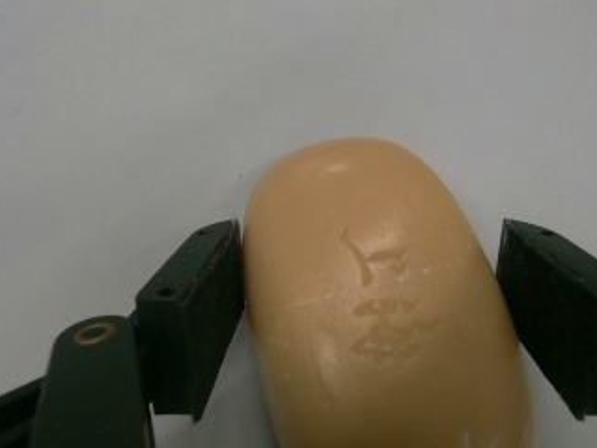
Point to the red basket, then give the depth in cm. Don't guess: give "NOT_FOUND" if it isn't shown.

NOT_FOUND

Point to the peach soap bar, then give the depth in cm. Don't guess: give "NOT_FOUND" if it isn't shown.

<377, 299>, 7.6 centimeters

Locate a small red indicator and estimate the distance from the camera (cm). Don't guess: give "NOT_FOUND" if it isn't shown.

NOT_FOUND

